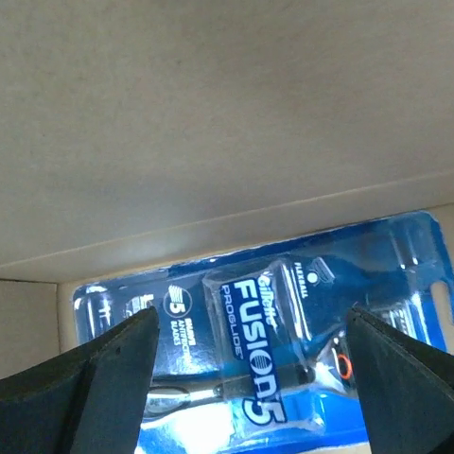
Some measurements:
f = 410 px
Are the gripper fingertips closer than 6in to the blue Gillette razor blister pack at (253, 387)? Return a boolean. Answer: true
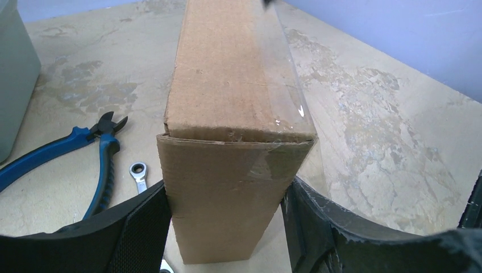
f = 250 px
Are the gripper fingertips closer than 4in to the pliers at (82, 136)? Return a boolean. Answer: false
